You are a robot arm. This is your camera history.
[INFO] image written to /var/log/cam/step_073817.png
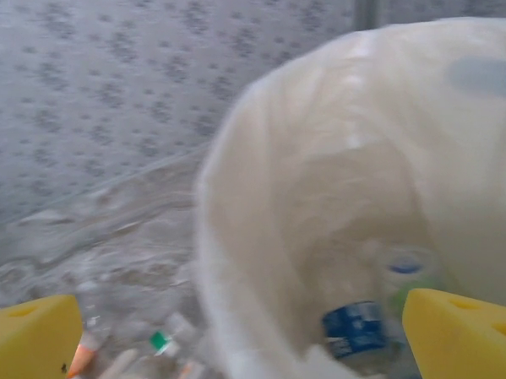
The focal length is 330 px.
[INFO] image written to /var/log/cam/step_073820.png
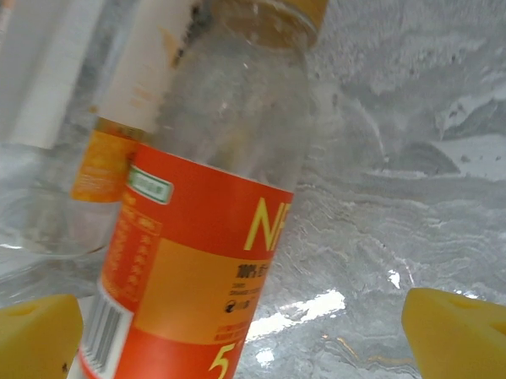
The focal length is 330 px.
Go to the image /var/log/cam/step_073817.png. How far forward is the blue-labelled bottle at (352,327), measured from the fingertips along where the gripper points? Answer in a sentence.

Depth-wise, along the approach, the blue-labelled bottle at (352,327) lies in front of the fingers by 17.6 cm.

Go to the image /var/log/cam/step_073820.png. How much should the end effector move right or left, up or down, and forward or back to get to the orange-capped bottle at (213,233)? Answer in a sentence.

In the end effector's own frame, reaching the orange-capped bottle at (213,233) takes a move of 0.8 cm to the left, 1.8 cm up and 1.0 cm forward.

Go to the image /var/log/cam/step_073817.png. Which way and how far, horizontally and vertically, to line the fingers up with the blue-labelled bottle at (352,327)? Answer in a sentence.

For a straight-on approach to the blue-labelled bottle at (352,327), shift the end effector 11.8 cm to the right and 21.2 cm down.

